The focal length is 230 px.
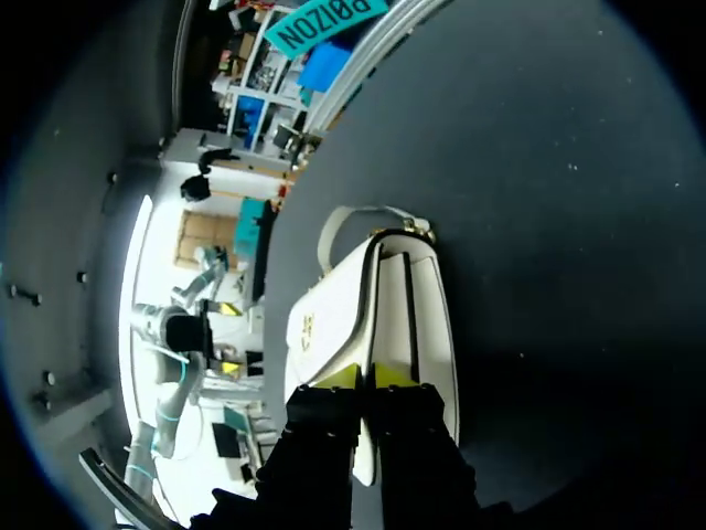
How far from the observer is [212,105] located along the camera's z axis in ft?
7.700

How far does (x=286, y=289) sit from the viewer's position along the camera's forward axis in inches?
20.20

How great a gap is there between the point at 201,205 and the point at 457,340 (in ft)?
12.418

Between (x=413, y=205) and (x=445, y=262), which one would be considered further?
(x=413, y=205)

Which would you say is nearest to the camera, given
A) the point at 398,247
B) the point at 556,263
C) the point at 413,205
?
the point at 556,263

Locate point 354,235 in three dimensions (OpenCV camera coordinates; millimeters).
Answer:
(-12, -43, 261)

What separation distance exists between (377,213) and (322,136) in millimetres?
804

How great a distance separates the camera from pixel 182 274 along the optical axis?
2.487 meters

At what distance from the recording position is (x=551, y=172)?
8.6 cm

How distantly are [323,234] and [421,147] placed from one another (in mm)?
183

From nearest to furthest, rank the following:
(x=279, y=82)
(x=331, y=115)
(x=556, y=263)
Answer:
(x=556, y=263)
(x=331, y=115)
(x=279, y=82)

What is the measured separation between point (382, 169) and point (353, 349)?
0.623 feet

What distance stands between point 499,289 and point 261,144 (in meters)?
3.953

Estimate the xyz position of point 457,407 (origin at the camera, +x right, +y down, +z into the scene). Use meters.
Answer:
(0.050, 0.072, 0.105)

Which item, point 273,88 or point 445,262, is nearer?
point 445,262

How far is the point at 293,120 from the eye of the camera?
8.242ft

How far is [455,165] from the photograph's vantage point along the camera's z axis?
147 mm

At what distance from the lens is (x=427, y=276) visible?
13.4 cm

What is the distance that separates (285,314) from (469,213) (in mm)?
457

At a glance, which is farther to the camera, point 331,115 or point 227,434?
point 227,434

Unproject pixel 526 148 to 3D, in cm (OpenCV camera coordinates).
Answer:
(9.4, -7.3, 9.7)

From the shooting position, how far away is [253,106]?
210.3 centimetres

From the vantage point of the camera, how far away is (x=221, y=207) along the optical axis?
293.2 cm
